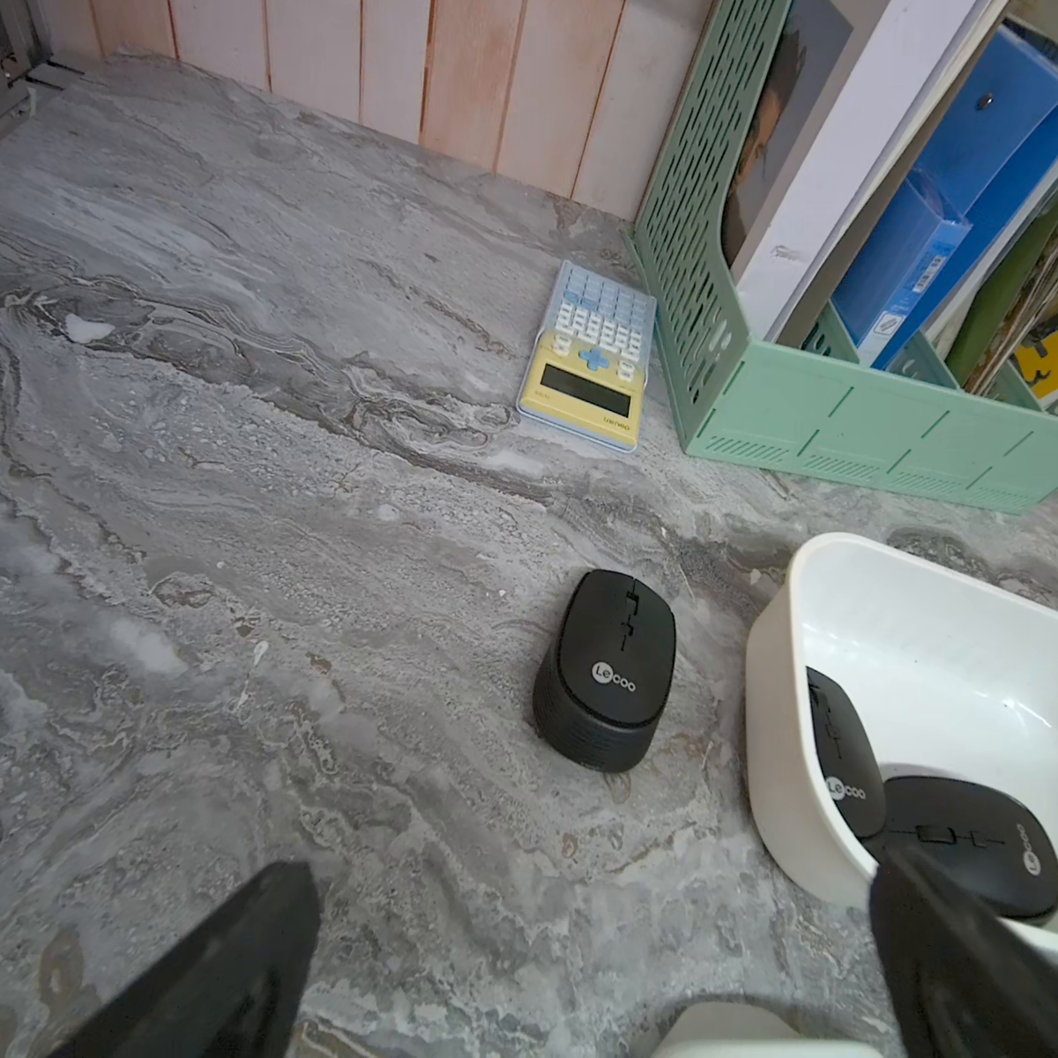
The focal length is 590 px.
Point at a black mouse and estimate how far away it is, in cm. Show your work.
Position in the image: (840, 736)
Endpoints: (821, 672), (869, 837)
Apparent span = √((869 - 821)² + (837 - 672)²) = 172 px
Actual span ≈ 7.4 cm
Distance = focal length × actual span / apparent span = 590 × 7.4 / 172 = 25.4 cm
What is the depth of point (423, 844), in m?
0.223
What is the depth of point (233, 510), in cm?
27.3
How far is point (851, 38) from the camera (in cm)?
28.0
